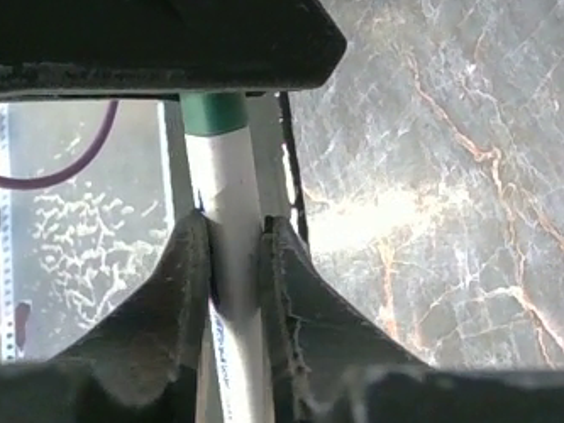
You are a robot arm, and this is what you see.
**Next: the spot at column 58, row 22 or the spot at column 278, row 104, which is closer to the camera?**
the spot at column 58, row 22

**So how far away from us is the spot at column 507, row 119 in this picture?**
about 258 mm

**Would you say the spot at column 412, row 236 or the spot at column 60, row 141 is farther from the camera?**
the spot at column 60, row 141

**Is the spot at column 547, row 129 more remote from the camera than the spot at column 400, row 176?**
no

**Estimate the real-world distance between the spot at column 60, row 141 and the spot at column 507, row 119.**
about 453 mm

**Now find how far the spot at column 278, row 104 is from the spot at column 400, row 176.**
about 94 mm

